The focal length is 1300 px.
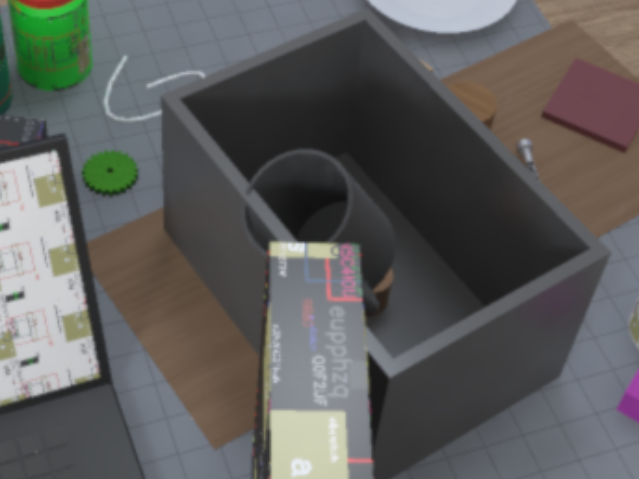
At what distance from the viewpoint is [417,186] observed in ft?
3.693

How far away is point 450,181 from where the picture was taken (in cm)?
107.4

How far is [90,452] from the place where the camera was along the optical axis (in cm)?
99.4

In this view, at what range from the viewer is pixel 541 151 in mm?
1234

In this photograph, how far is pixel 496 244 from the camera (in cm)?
105.5

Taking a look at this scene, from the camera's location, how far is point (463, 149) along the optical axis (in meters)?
1.036

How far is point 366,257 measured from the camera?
3.161 feet

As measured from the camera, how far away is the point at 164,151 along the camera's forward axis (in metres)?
1.056

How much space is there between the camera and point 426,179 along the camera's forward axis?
1.106 meters
